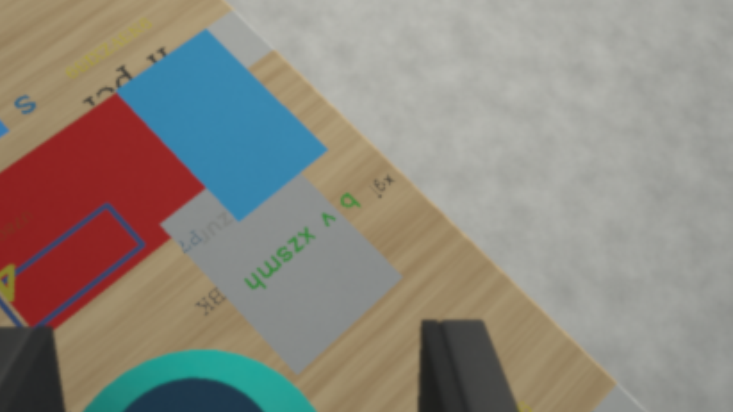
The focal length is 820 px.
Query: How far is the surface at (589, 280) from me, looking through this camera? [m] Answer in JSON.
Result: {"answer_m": 1.35}
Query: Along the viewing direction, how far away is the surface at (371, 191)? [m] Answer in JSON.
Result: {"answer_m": 0.36}
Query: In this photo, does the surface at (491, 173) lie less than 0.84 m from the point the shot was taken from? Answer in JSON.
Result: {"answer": false}
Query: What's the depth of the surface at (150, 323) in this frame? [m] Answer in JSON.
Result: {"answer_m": 0.32}
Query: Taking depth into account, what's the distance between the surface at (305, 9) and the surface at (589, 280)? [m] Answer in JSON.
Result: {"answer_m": 0.68}
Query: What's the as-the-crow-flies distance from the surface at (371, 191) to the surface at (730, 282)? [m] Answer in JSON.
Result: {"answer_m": 1.19}
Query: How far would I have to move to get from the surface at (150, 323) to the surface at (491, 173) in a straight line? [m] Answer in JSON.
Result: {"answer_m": 1.12}
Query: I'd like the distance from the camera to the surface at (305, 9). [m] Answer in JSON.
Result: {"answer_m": 1.46}
